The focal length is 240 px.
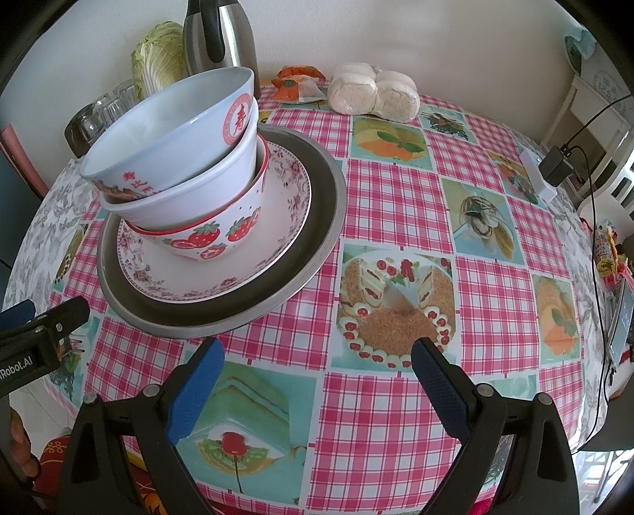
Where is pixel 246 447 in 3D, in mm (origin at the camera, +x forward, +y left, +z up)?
(151, 55, -139)

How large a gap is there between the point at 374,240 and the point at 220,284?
14.9 centimetres

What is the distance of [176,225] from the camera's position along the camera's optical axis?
121 millimetres

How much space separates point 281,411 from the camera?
0.17 metres

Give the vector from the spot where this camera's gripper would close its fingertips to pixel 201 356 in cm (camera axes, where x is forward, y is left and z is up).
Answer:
(-4.0, 4.9, 0.1)

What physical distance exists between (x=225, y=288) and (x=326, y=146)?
24.0 centimetres

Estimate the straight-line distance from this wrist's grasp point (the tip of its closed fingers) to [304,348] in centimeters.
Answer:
6.7

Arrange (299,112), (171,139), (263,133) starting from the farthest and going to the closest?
(299,112) > (263,133) > (171,139)

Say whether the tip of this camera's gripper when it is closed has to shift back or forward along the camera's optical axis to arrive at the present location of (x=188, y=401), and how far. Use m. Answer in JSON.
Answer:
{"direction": "back", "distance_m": 0.058}

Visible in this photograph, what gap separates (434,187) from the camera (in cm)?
26.8

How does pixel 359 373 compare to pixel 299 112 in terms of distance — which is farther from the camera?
pixel 299 112

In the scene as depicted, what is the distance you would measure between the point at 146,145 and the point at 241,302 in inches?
5.30

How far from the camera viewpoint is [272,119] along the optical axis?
326 mm

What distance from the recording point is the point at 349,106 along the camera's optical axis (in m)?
0.32

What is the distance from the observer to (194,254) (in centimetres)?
15.5

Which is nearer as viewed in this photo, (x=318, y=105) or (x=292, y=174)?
(x=292, y=174)

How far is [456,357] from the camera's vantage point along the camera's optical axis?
0.606ft

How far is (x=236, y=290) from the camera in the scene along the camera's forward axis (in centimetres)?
15.1

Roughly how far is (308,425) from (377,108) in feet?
1.38

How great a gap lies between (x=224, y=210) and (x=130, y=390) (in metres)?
0.20

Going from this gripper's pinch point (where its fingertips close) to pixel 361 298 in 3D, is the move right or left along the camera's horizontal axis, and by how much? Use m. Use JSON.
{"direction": "right", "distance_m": 0.039}

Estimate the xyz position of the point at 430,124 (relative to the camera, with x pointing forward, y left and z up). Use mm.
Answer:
(339, -203, 262)

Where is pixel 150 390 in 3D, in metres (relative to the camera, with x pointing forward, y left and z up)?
(0.066, 0.060, -0.043)

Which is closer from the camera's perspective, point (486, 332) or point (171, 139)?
point (171, 139)

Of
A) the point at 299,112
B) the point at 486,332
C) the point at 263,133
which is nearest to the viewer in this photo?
the point at 486,332

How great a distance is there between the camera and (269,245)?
18.9 cm

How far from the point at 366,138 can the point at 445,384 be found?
32.7 centimetres
